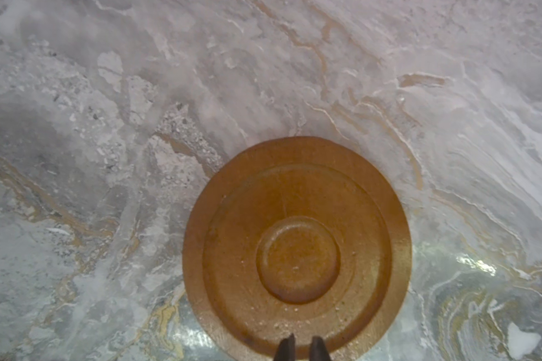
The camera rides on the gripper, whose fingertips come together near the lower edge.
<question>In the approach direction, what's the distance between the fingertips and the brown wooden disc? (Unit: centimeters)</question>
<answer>About 4.6 centimeters.</answer>
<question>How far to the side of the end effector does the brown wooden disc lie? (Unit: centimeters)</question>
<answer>Best guess: 0.3 centimeters to the left.</answer>
